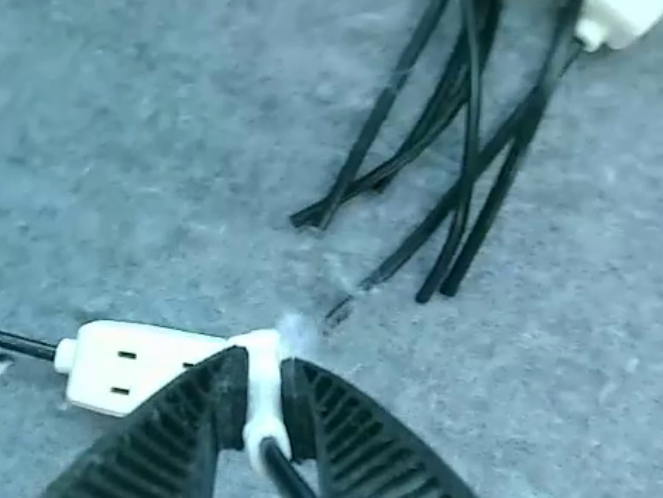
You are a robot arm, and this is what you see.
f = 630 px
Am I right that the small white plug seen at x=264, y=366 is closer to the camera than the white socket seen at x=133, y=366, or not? yes
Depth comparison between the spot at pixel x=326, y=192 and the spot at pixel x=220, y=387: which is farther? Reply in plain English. In terms of distance to the camera, between the spot at pixel x=326, y=192 and the spot at pixel x=220, y=387 the larger belongs to the spot at pixel x=326, y=192.
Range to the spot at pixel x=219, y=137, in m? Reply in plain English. The spot at pixel x=219, y=137 lies at roughly 0.231 m from the camera.
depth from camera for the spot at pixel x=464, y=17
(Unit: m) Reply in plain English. From the viewpoint of this photo, the spot at pixel x=464, y=17 is 0.218 m away.
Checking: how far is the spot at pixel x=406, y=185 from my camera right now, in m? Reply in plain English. The spot at pixel x=406, y=185 appears at a camera distance of 0.229 m.
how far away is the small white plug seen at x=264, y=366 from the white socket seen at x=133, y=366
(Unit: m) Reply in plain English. A straight line from the white socket seen at x=133, y=366 to the small white plug seen at x=264, y=366 would be 0.095 m long.
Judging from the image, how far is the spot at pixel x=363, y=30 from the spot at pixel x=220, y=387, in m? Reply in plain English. From the spot at pixel x=363, y=30 to the spot at pixel x=220, y=387 it is 0.156 m.
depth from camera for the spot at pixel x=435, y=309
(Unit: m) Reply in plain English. The camera is separated from the spot at pixel x=435, y=309 by 0.228 m.
